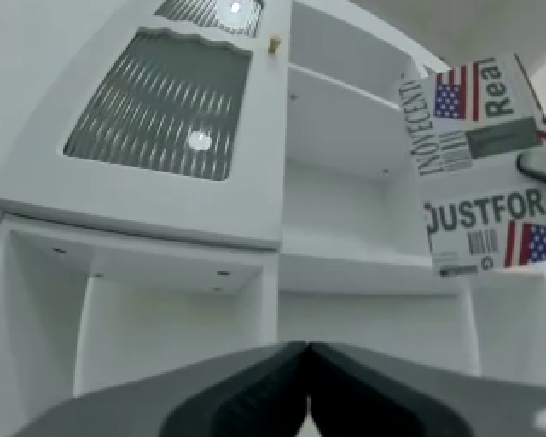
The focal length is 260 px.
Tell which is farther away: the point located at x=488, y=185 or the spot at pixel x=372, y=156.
spot at pixel x=372, y=156
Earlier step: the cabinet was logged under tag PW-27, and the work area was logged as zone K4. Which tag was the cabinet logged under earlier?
The cabinet was logged under tag PW-27.
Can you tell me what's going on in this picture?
A gripper's camera looks up at a white cabinet with open shelves and a ribbed-glass door, with a box-like item printed with text and American flags at the right.
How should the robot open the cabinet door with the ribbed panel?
Grip the small knob near the door's edge and pull it gently along its swing.
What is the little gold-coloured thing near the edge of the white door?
A door knob
